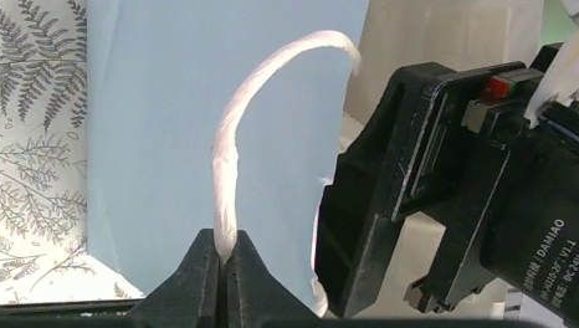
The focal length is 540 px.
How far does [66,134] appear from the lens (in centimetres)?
38.1

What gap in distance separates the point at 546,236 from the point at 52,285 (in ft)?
1.12

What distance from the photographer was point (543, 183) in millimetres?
188

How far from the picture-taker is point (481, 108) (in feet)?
0.57

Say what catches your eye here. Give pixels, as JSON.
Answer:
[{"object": "pale-blue paper bag", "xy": [190, 47]}]

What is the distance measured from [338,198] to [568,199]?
0.08 m

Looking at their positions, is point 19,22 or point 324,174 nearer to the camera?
point 324,174

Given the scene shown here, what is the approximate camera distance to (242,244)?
12.6 centimetres

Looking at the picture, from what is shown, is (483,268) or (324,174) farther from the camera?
(483,268)

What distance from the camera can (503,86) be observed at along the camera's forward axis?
7.08 inches

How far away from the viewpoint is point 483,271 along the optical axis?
0.21 meters

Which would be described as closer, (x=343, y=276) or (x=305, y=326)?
(x=305, y=326)

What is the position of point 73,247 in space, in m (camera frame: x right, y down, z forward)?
(-0.167, 0.065, 0.396)

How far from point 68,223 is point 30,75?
113mm

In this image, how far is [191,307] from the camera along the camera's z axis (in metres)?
0.09

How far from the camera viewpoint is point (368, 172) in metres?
0.19

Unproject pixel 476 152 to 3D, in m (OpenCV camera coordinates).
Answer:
(0.061, -0.004, 0.182)

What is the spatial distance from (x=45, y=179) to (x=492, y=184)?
31.2 cm
